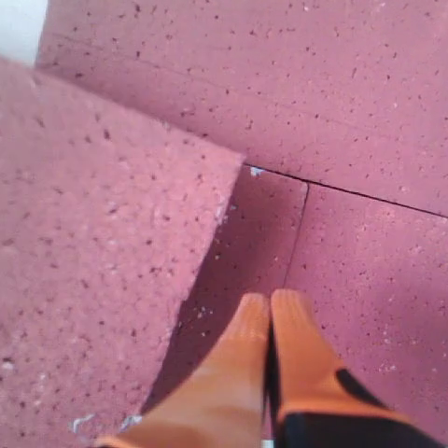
I can touch the raised brick at (81, 243) with my fingertips by moving 5 cm to the left, 2 cm up and 2 cm forward.
